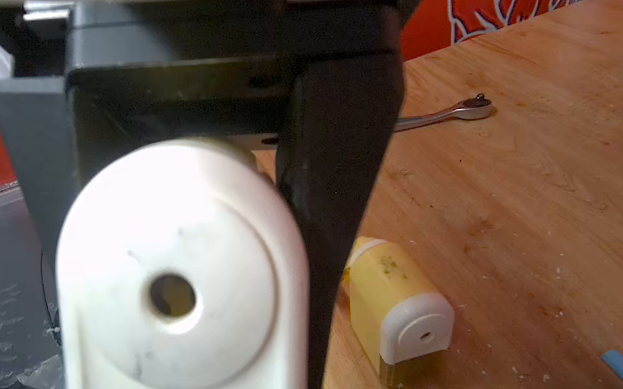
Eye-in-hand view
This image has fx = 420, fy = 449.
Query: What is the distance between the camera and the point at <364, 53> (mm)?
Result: 83 mm
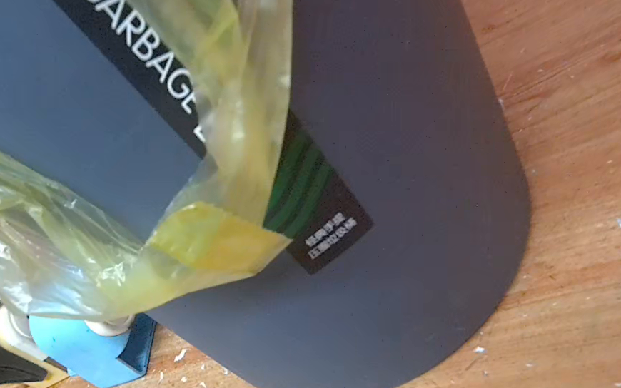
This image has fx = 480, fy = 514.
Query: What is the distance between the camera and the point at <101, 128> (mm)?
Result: 124 mm
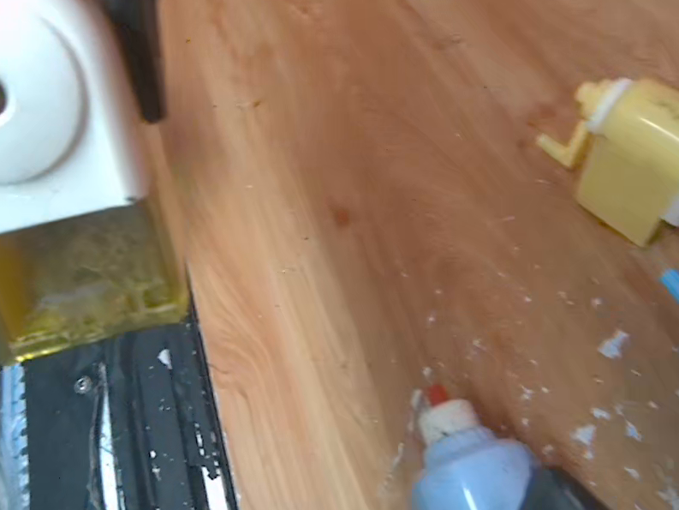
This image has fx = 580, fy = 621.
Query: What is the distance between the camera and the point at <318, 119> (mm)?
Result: 466 mm
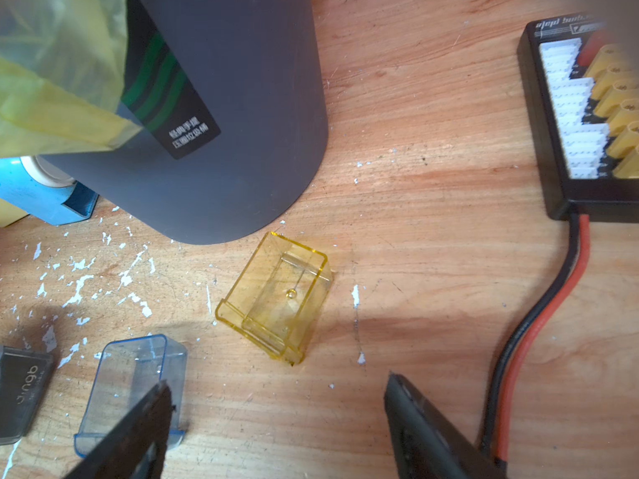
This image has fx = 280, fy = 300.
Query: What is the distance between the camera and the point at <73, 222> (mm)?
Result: 268 mm
